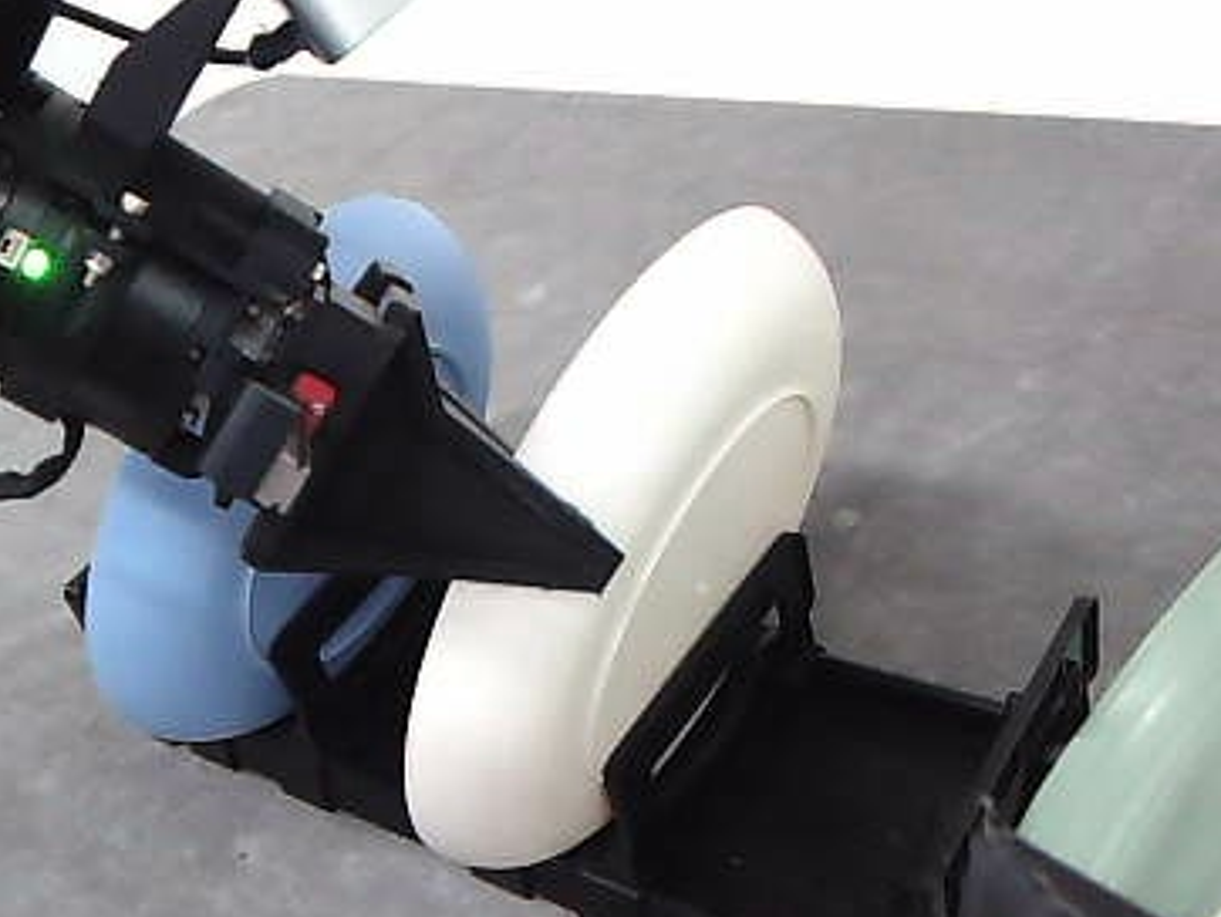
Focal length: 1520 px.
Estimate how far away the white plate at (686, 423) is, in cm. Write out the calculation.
Physical size ≈ 18.2 cm
Edge pixels: (427, 840), (808, 251)
Size in the image = √((808 − 427)² + (840 − 251)²) = 701 px
Depth = focal length × physical size ÷ size in the image = 1520 × 18.2 ÷ 701 = 39.5 cm
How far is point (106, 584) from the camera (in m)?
0.437
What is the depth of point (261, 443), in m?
0.323
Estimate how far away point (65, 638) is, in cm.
65.8
